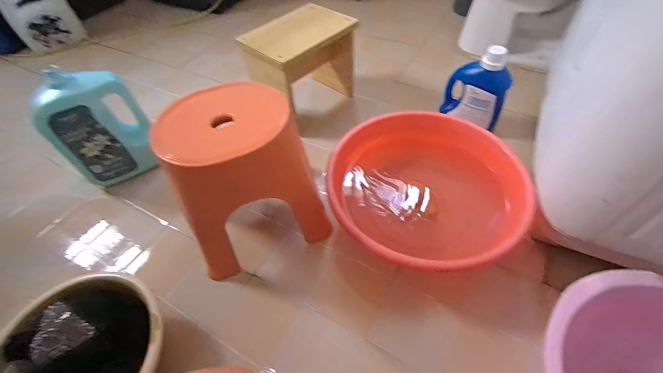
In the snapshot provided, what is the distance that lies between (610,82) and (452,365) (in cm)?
60.8

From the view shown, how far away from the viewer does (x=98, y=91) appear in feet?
2.655

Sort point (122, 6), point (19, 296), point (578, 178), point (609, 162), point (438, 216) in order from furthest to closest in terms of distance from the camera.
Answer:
point (122, 6), point (19, 296), point (438, 216), point (578, 178), point (609, 162)

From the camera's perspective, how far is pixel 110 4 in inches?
66.28

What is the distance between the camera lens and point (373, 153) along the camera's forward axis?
2.945 feet

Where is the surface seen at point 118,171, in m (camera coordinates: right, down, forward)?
(-0.624, -0.044, 0.931)

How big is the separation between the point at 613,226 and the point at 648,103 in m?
0.225

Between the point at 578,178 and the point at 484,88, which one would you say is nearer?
the point at 578,178

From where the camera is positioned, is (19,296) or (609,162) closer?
(609,162)

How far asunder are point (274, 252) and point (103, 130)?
55.4 centimetres

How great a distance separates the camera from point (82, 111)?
81.0cm

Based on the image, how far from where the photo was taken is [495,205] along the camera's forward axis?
723mm

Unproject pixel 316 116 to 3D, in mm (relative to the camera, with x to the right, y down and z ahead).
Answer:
(-52, -241, 1095)

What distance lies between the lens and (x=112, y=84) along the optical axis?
0.824 meters

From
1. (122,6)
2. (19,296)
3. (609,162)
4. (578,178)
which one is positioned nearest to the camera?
(609,162)

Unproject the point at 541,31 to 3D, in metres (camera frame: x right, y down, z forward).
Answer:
(0.794, -0.585, 1.198)

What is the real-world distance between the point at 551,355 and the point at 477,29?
1243 mm

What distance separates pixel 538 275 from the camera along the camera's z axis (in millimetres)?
738

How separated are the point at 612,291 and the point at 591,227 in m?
0.140

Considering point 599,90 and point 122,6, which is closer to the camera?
point 599,90

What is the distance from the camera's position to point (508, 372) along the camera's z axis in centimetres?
60.3

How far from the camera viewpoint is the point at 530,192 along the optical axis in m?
0.674

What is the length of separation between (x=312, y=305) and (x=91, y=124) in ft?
2.336
